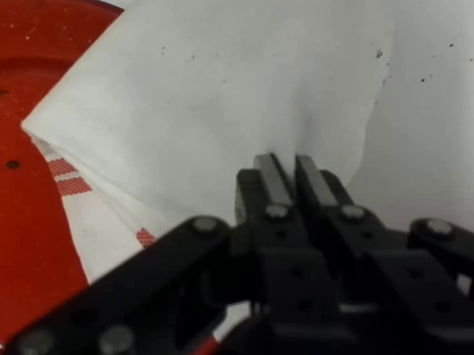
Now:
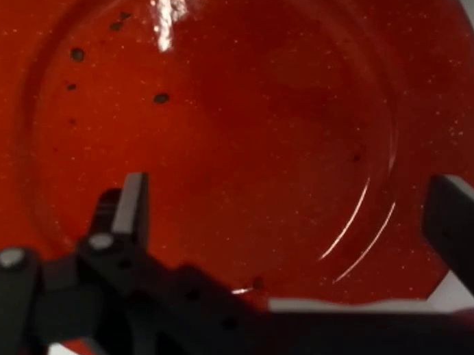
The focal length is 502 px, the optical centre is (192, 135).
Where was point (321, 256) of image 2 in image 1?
hidden
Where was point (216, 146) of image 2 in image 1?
[48, 215]
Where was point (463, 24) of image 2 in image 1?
hidden
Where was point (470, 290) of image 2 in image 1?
on the gripper
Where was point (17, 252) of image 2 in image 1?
on the gripper
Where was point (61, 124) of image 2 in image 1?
out of view
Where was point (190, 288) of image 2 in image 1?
on the gripper
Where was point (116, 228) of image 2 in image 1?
on the gripper
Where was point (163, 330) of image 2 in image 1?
on the gripper
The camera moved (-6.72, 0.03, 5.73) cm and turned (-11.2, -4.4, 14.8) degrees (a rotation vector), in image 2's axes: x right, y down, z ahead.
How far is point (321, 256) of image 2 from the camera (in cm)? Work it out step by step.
Same point in image 1: hidden, so can't triangulate
Depth ≈ 26.2 cm
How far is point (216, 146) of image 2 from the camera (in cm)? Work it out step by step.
Same point in image 1: (48, 215)
Lens distortion: small
Without the rotation = (48, 215) rotated by (11.2, 4.4, -14.8) degrees = (103, 145)
Parallax in x = 103 - 216 = -113 px
Pixels from centre = 103 - 192 = -89 px
Depth = (focal length * move right - pixels from centre * move ahead) / parallax = (502 * (-6.72) - (-89) * 5.73) / (-113) = (-3373.44 - (-509.97)) / (-113) = -2863.47 / (-113) = 25.3 cm
